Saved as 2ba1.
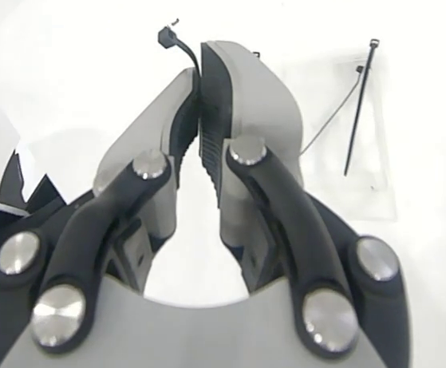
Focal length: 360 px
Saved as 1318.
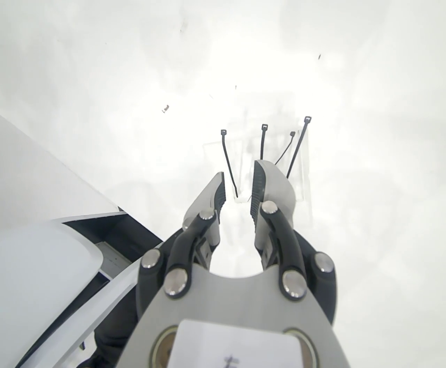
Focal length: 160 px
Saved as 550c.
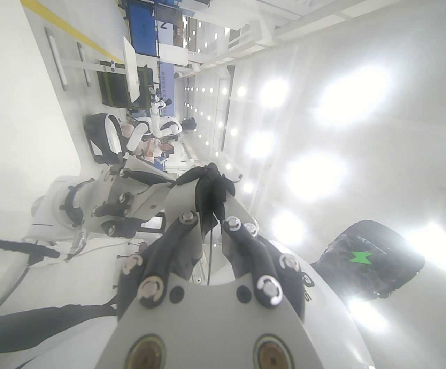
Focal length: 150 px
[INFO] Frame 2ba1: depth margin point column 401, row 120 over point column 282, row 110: 12.5 centimetres
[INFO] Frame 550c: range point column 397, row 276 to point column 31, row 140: 88.6 centimetres
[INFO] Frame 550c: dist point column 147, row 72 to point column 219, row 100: 434.8 centimetres
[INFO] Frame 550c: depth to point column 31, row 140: 35.5 centimetres
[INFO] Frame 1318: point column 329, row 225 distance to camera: 17.5 centimetres
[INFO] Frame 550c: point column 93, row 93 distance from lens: 224.6 centimetres
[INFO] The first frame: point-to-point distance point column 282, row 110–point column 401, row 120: 15.7 centimetres
